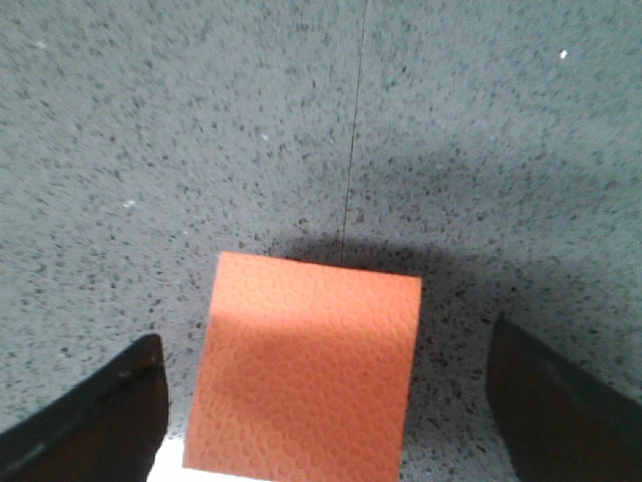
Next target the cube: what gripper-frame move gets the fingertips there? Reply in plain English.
0.6cm left, 1.5cm down and 2.0cm forward to reach the cube.
